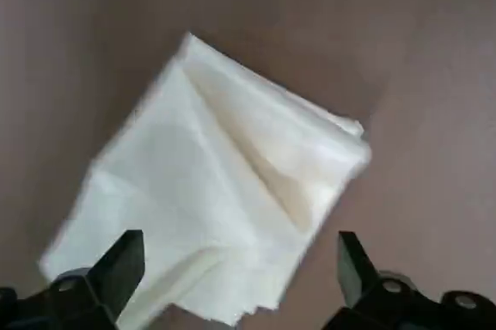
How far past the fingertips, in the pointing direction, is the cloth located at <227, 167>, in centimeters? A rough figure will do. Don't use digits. Fifteen centimetres
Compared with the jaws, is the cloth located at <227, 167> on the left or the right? Left
